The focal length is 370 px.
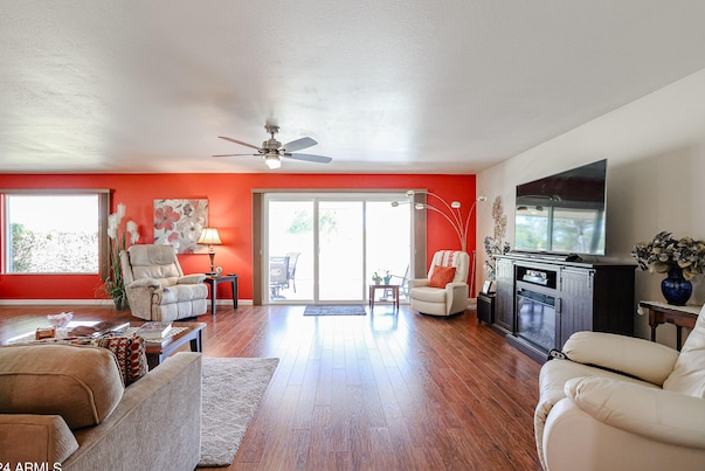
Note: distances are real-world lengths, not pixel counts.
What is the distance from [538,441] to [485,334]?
2755 mm

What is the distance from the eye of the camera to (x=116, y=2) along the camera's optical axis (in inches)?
73.3

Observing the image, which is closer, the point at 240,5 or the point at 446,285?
the point at 240,5

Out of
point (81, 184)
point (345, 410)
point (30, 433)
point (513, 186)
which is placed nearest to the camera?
point (30, 433)

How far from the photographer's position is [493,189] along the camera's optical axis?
5683mm

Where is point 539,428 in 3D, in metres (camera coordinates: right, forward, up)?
(0.90, 1.78, -0.92)

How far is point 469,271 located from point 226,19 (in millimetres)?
5364

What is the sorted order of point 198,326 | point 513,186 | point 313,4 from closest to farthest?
point 313,4
point 198,326
point 513,186

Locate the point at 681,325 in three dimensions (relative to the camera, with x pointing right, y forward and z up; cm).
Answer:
(209, 238, -57)

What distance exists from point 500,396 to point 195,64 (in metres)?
3.13

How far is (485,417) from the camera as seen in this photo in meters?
2.40

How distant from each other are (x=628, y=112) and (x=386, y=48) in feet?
7.53

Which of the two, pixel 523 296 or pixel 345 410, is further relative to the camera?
pixel 523 296

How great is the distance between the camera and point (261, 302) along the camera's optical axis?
627 cm

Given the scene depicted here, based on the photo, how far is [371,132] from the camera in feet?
13.0

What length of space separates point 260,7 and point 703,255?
300 cm

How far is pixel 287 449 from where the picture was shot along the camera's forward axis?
2.07 meters

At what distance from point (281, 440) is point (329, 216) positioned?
14.4ft

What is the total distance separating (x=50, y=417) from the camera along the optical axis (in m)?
1.00

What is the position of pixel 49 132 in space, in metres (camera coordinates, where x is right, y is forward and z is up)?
(-3.19, 3.96, 1.08)

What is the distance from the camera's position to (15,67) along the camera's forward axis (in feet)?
8.22

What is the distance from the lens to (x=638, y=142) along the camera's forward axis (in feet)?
10.1

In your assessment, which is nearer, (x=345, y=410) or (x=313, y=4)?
(x=313, y=4)
